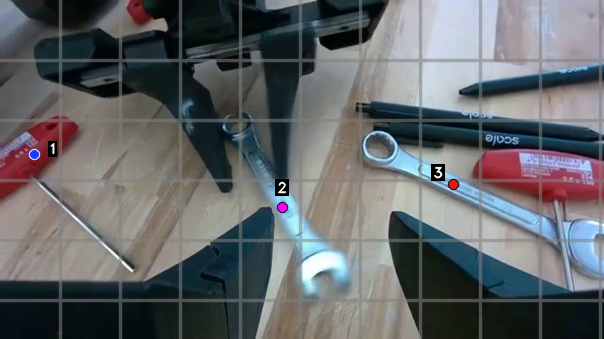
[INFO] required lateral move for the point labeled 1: left
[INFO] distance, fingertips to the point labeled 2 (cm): 7.2
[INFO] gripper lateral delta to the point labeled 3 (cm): 7.5 to the right
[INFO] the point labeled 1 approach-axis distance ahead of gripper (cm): 8.6
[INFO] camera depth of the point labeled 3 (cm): 17.6
